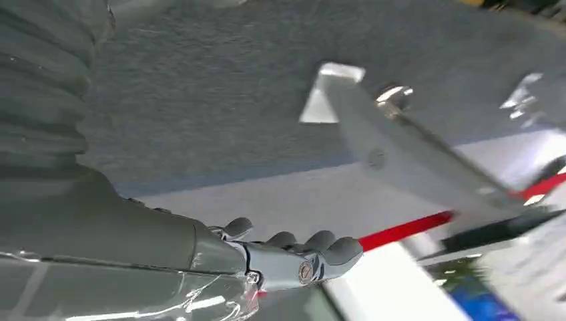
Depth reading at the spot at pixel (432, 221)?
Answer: 1012 mm
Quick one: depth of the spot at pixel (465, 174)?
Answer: 1070 mm
